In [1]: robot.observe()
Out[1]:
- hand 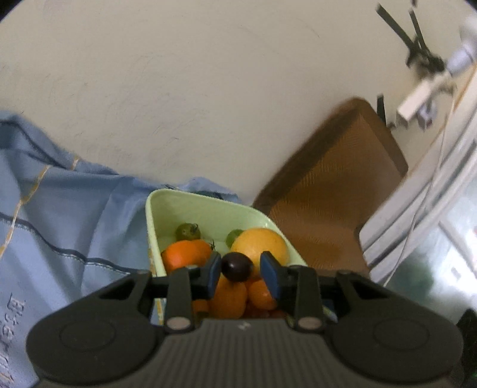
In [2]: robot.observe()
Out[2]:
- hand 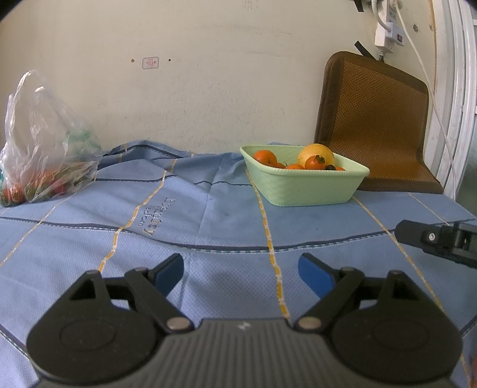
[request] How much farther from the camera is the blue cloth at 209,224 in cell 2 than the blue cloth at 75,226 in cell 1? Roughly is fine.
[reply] 8cm
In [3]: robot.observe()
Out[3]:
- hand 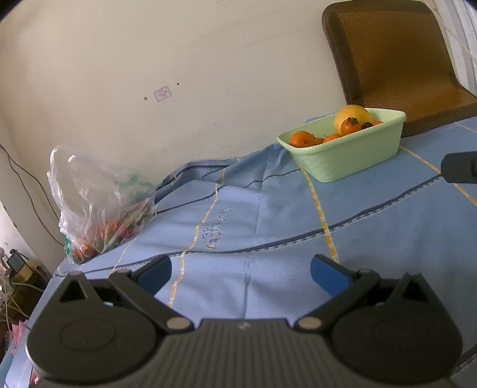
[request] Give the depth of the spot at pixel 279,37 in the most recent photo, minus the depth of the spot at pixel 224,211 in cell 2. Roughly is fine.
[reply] 6cm
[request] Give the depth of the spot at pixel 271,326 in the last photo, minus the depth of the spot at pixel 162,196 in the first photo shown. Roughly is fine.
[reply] -15cm
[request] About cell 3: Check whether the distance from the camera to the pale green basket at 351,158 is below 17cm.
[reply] no
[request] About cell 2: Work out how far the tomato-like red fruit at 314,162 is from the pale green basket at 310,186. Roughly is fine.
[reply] 4cm
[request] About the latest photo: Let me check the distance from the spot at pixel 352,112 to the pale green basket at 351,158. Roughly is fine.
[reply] 9cm
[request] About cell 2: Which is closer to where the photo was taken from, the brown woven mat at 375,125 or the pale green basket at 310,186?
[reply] the pale green basket
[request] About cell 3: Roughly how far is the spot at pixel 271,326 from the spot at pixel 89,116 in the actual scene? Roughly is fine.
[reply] 56cm
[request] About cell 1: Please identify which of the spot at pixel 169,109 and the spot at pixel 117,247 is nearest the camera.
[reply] the spot at pixel 117,247
